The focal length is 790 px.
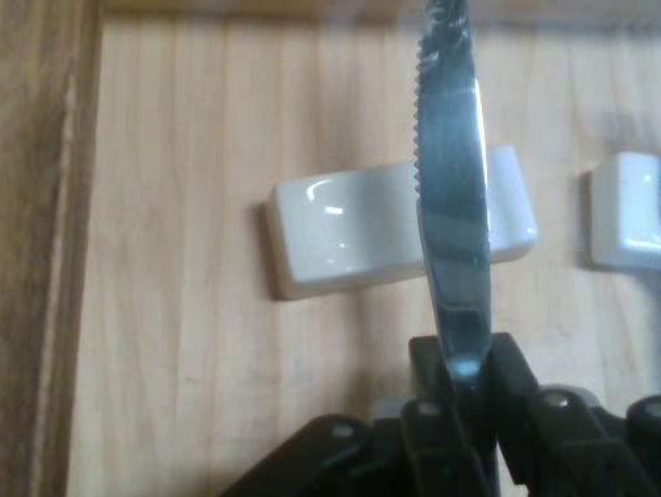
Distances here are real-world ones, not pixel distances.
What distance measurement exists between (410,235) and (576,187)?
6.2 centimetres

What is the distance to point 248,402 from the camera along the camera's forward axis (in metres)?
0.231

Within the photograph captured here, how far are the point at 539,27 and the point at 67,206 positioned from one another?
0.199 m

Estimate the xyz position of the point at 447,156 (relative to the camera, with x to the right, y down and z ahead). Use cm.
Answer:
(2.3, -1.9, 16.0)

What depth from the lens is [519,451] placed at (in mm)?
146

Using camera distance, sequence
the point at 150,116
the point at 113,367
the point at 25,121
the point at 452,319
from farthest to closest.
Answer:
the point at 150,116
the point at 113,367
the point at 452,319
the point at 25,121

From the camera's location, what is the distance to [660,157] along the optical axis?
0.805 ft

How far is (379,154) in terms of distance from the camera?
25.8cm

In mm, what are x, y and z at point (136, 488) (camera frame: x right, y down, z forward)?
(-54, 66, 221)

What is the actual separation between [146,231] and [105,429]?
60 mm

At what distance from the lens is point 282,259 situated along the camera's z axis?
0.766 feet

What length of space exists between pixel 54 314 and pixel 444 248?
0.260 ft

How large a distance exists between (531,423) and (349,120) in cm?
14.7

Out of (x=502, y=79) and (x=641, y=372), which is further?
(x=502, y=79)

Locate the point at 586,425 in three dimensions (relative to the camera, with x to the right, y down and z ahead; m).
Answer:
(0.041, 0.028, 0.129)

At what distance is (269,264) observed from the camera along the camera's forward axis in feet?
0.799

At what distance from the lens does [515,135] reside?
26.3cm

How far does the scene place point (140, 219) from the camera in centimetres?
24.5

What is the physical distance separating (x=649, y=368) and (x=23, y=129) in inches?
7.59

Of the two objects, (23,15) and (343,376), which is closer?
(23,15)

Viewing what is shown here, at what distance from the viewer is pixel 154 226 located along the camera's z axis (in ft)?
0.804

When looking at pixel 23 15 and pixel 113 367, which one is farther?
pixel 113 367

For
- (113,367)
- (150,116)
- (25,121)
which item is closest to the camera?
(25,121)
